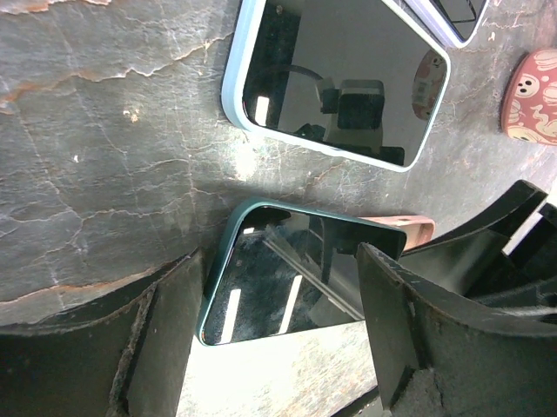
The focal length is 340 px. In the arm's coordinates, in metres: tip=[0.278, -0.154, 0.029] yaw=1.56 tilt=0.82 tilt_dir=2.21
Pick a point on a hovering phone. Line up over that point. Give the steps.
Hovering phone: at (453, 21)
Where the gripper would land: (265, 243)
Gap right in the picture ≈ 0.141 m
Gap up in the picture ≈ 0.099 m
Picture right, in the arm's axes = (cos(yaw), sin(yaw)) = (cos(1.56), sin(1.56)) = (0.011, 1.000)
Picture up, in the arm's axes = (-sin(yaw), cos(yaw)) = (-1.000, 0.011)
Move = gap right × picture right + gap up × picture up = 0.141 × (0.011, 1.000) + 0.099 × (-1.000, 0.011) = (-0.097, 0.142) m
Goal = tip + move = (0.278, -0.154) + (-0.097, 0.142) = (0.181, -0.012) m
Length of the move = √((-0.097)² + 0.142²) = 0.172 m
Lined up to begin with (within 0.02 m)? 0.172 ≥ 0.02, so no
